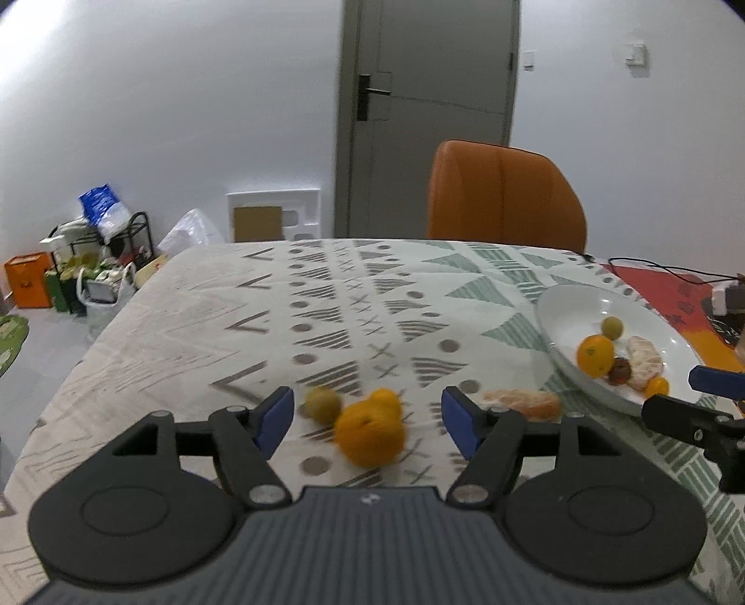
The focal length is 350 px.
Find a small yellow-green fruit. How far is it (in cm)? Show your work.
Pixel: (321, 402)
Opposite edges: (313, 420), (331, 389)
Size in pixels = √((331 − 313)² + (420 − 389)²) = 36 px
Actual size ≈ 2.4 cm
Distance from the camera = focal length × actual size ÷ size in pixels = 350 × 2.4 ÷ 36 = 23.3 cm
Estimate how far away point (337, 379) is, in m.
0.26
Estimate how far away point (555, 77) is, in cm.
108.4
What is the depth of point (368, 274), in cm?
41.3
